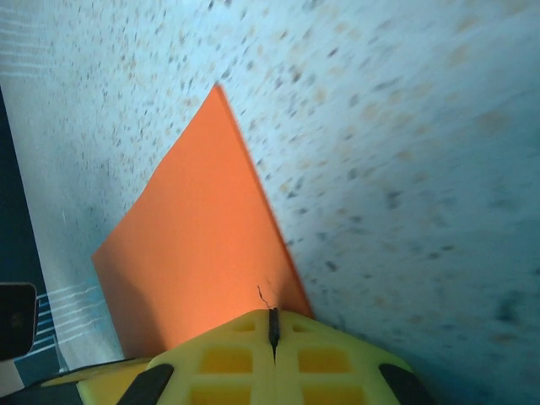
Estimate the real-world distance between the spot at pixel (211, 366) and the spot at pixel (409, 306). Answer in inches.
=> Approximately 1.7 inches
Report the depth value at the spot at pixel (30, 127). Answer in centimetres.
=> Approximately 38.8 centimetres
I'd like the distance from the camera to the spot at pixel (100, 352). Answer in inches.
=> Approximately 12.5 inches
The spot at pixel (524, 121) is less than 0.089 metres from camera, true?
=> Yes
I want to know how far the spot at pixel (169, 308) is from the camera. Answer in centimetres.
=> Approximately 16.1 centimetres
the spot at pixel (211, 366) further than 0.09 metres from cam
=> No
